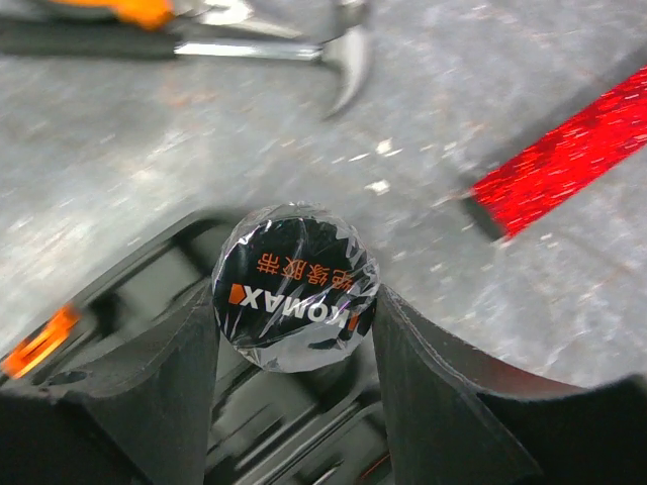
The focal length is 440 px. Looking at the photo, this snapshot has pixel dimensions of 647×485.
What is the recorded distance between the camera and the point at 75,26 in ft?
0.760

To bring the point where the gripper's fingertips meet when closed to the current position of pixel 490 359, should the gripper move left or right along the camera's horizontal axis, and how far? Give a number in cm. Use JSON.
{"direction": "right", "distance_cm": 4.2}

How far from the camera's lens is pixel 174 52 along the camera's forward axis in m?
0.243

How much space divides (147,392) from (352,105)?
233 millimetres

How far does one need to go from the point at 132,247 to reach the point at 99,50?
11.3cm

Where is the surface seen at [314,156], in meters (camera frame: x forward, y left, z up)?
(0.269, 0.006, 0.053)

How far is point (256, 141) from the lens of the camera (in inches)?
10.38

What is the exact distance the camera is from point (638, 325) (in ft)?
1.021

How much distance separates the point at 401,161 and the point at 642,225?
173mm

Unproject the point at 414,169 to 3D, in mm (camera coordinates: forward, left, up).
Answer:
(278, -57, 46)

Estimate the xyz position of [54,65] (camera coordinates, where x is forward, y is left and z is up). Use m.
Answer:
(0.244, 0.156, 0.103)

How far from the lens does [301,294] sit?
0.442ft

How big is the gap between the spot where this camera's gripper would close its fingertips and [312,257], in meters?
0.022

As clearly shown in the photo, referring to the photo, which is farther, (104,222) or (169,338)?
(104,222)

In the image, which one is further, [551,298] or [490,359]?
[551,298]

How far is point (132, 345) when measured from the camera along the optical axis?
0.092 meters

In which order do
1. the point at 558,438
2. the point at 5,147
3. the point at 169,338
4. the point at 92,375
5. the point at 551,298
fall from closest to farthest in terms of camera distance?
1. the point at 558,438
2. the point at 92,375
3. the point at 169,338
4. the point at 5,147
5. the point at 551,298

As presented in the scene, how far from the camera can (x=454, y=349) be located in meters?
0.091

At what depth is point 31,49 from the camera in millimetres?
231

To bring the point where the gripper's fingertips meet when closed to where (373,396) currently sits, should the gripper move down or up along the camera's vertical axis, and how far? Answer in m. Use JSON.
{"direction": "down", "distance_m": 0.075}

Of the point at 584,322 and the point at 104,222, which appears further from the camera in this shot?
the point at 584,322

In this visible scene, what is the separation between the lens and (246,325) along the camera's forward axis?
0.135 metres

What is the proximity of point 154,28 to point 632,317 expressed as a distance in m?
0.360

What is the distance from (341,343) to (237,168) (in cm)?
15.7

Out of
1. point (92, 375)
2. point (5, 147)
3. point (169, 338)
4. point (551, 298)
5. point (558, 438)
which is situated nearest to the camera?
point (558, 438)

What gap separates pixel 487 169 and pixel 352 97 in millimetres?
98

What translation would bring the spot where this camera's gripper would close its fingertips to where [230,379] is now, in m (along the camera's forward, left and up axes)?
(0.102, 0.045, -0.062)
